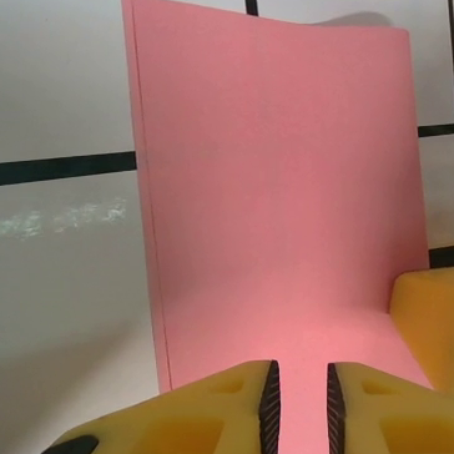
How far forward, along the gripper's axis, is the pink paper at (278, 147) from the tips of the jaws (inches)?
2.2 in more.

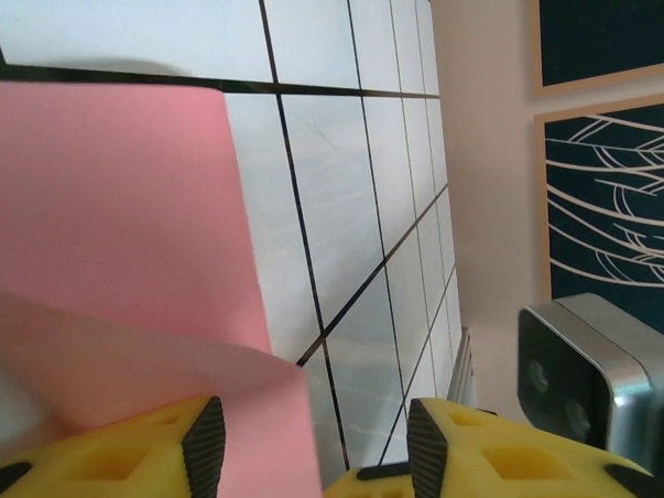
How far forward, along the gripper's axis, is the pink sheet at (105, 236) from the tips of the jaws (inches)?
0.5 in more.

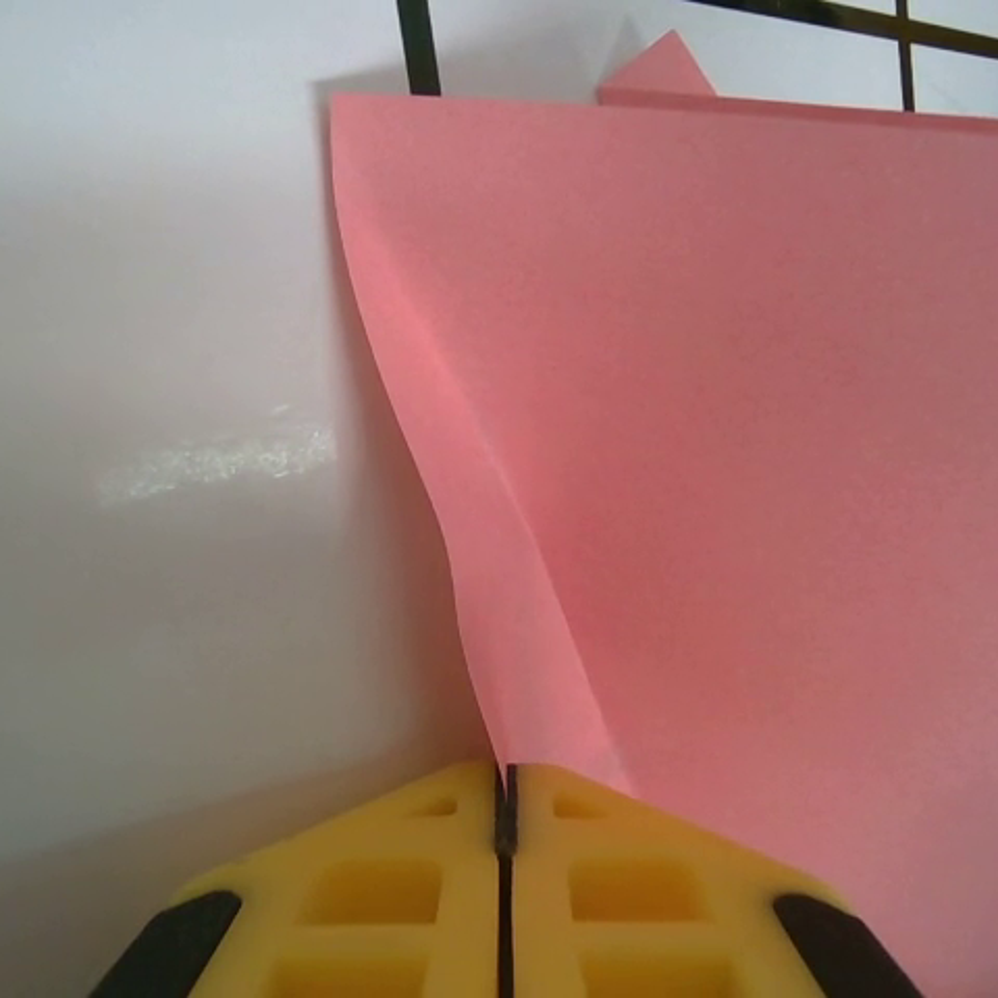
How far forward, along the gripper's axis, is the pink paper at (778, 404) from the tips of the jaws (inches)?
1.4 in more.

